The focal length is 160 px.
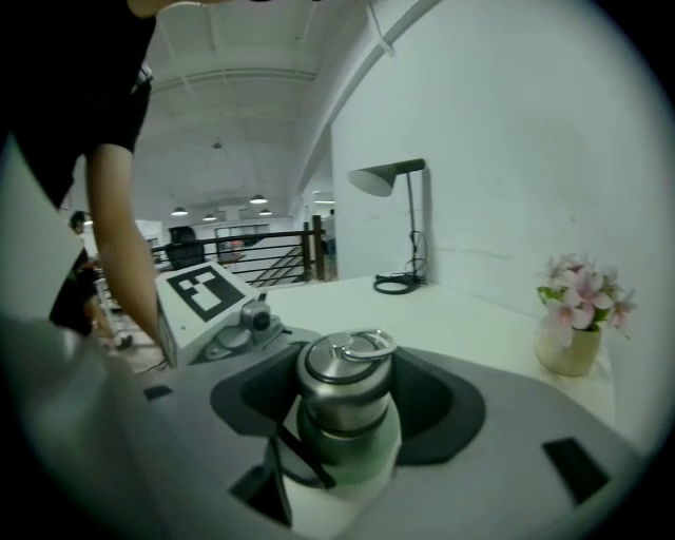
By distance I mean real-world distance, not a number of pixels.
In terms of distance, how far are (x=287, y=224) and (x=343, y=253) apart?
16.770 feet

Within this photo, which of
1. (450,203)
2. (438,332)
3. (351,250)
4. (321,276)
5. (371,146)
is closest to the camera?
(438,332)

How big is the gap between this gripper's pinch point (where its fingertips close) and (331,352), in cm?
2.4

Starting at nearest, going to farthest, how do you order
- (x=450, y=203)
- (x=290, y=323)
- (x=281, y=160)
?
(x=290, y=323) → (x=450, y=203) → (x=281, y=160)

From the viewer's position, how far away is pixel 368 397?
0.071 m

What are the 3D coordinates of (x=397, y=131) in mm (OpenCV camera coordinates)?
(263, -689, 616)

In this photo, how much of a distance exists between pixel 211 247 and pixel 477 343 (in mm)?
3329

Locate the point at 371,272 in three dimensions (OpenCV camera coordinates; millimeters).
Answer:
(189, 13, 1056)

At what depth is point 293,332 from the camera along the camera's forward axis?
0.535ft

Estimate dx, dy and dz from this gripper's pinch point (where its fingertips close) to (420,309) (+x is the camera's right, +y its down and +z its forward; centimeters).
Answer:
(21.4, 5.2, 29.5)

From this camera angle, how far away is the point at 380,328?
0.339 metres

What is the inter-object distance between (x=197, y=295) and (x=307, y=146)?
307.0 cm

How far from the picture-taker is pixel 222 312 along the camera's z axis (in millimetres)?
108

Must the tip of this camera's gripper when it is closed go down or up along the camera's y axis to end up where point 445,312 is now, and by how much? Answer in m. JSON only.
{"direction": "down", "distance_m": 0.057}

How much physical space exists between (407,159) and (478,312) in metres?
0.673

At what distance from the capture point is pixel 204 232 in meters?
4.526

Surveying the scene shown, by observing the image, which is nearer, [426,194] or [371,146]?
[426,194]

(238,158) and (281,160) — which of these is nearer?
(238,158)

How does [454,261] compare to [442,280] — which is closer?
[454,261]

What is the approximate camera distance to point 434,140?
1.513 ft

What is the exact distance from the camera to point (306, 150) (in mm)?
2357

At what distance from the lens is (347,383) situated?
72mm

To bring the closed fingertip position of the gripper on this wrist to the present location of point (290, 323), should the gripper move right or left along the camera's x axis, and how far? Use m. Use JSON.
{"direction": "left", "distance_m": 0.123}

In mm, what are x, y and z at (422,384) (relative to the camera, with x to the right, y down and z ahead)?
(38, 55, 63)

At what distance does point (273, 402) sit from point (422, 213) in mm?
715

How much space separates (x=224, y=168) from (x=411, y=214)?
206.21 inches

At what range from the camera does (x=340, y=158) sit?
4.223ft
